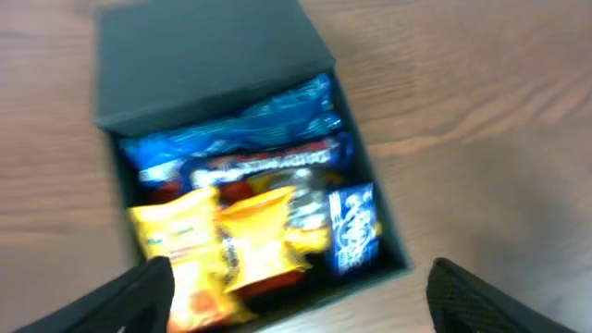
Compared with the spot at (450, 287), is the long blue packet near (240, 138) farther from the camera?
yes
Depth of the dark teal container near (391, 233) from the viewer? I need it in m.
About 0.232 metres.
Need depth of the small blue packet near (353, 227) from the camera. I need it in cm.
Estimated at 24.0 centimetres.
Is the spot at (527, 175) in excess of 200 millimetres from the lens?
yes
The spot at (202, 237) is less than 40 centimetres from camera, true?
yes
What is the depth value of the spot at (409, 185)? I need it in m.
Close to 0.321 metres.
